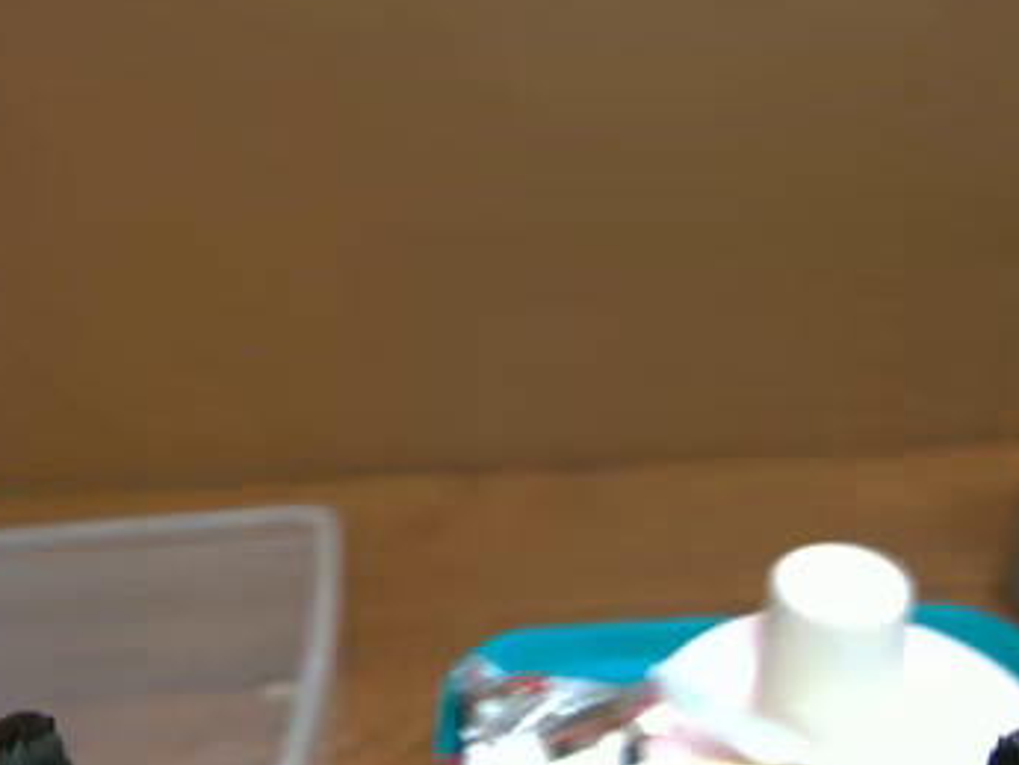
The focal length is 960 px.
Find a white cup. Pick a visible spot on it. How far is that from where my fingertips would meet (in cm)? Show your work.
Where the fingertips would meet: at (519, 764), depth ≈ 9.5 cm
White cup: at (837, 615), depth ≈ 40.4 cm
Forward = object depth - fingertip depth = 40.4 - 9.5 = 30.9 cm
Right of the fingertips ≈ 13.1 cm
Down from the fingertips ≈ 4.7 cm
Straight-line distance = sqrt(forward^2 + right^2 + down^2) = sqrt(30.9^2 + 13.1^2 + 4.7^2) = 33.9 cm
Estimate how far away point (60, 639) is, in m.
0.50
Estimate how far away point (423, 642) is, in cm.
53.9
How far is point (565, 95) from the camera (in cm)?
57.7
